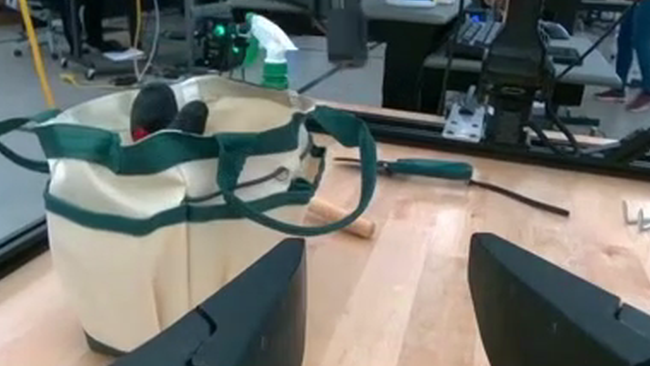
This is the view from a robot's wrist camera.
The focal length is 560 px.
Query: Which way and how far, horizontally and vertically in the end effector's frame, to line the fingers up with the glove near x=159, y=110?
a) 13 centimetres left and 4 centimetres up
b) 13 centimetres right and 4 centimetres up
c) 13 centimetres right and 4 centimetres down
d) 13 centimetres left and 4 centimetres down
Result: d
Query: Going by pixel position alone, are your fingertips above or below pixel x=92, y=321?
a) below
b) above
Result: b
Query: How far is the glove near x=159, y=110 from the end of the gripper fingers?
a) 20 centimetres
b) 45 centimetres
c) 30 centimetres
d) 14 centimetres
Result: c
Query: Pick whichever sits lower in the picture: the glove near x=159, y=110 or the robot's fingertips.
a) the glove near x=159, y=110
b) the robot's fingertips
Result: b
